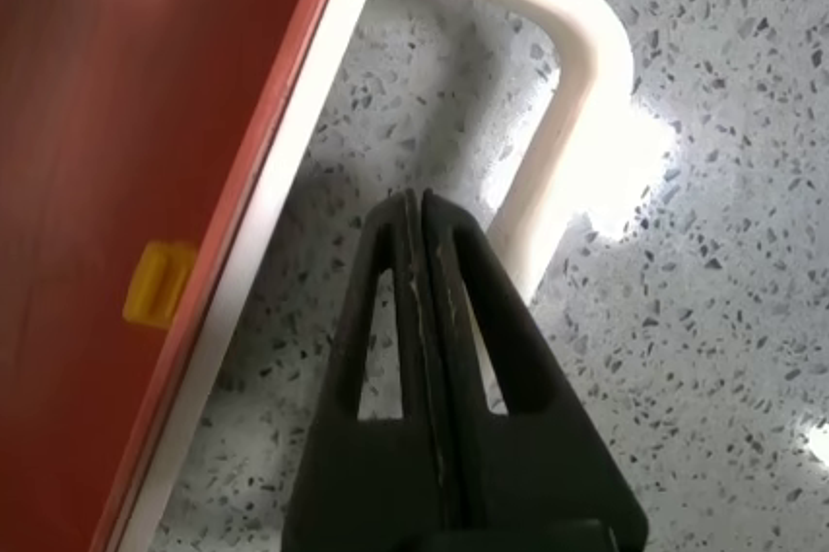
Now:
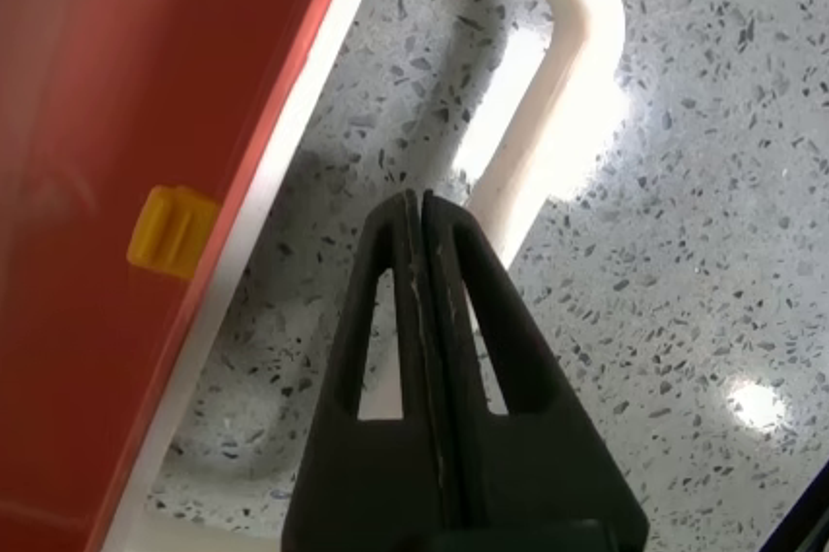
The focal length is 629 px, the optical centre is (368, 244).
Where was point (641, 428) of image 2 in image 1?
[815, 514]
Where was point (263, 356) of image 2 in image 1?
hidden
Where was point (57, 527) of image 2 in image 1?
out of view
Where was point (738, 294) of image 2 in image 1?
out of view
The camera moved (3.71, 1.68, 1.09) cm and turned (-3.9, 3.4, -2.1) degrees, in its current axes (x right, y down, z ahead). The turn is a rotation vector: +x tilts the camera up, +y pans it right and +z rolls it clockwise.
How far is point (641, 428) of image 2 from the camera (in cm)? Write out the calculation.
In image 1: (815, 514)
Lens distortion: small
With the camera's turn undone = (815, 514) rotated by (3.9, -3.4, 2.1) degrees = (742, 470)
Disparity in x = 742 - 641 = 101 px
Pixels from centre = 742 - 368 = 374 px
Depth = (focal length × move right - pixels from centre × move ahead) / disparity = (629 × 3.71 - 374 × 1.09) / 101 = (2333.59 - 407.66) / 101 = 1925.93 / 101 = 19.1 cm
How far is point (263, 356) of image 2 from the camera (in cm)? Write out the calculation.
In image 1: hidden, so can't triangulate
Depth ≈ 16.0 cm
